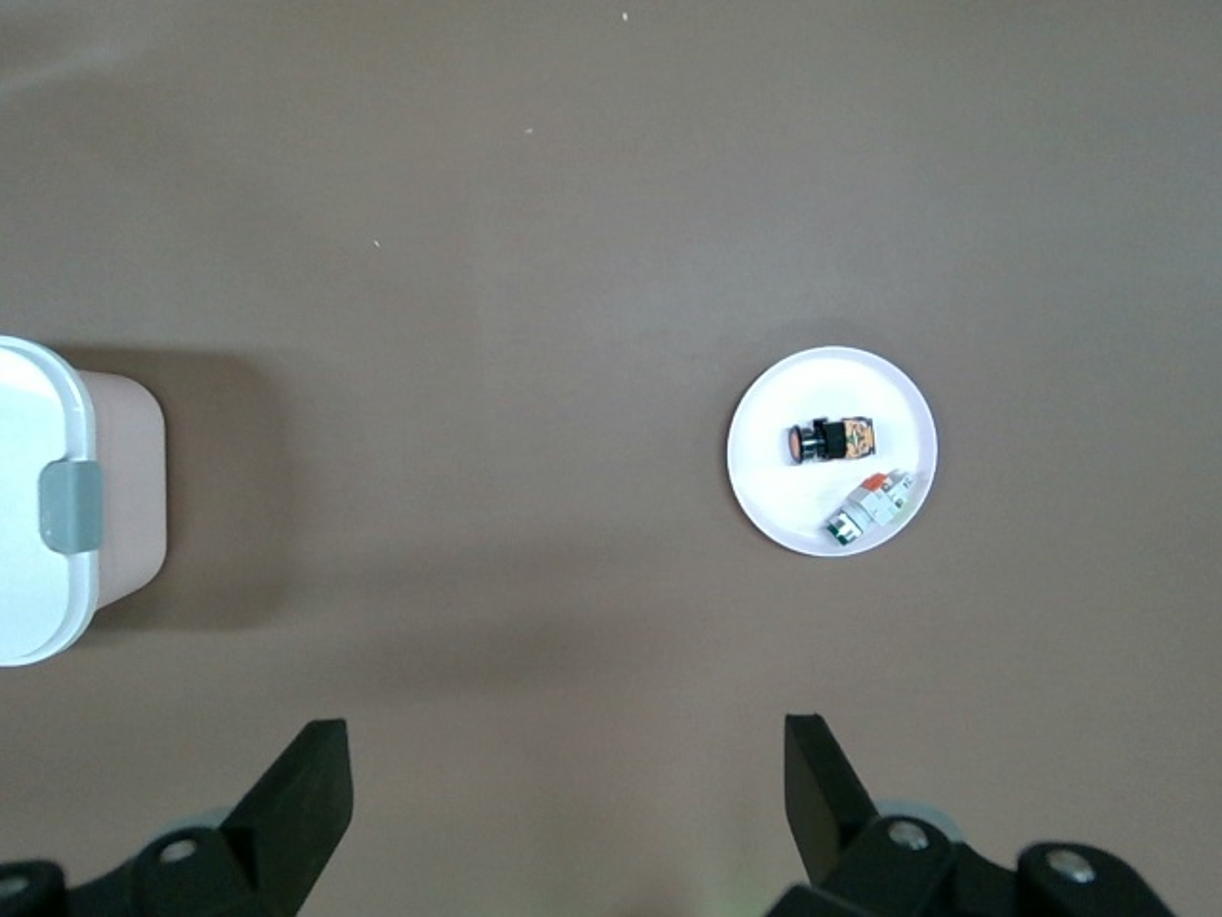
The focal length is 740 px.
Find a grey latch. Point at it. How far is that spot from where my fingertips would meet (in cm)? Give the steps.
Where the fingertips would meet: pixel (566, 730), depth ≈ 16.4 cm
Grey latch: pixel (69, 486), depth ≈ 51.3 cm
Forward = object depth − fingertip depth = 51.3 − 16.4 = 34.9 cm
Right of the fingertips ≈ -37.2 cm
Down from the fingertips ≈ -4.2 cm
Distance = √(forward² + right² + down²) = √(34.9² + (-37.2)² + (-4.2)²) = 51.2 cm
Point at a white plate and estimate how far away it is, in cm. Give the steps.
Position in the image: (833, 383)
Opposite edges: (728, 451), (936, 451)
Span in the image = 936 − 728 = 208 px
True span ≈ 18.6 cm
Depth = focal length × true span ÷ span in the image = 740 × 18.6 ÷ 208 = 66.2 cm
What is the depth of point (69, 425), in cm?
51.6
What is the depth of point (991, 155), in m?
0.648
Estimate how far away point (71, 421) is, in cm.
51.7
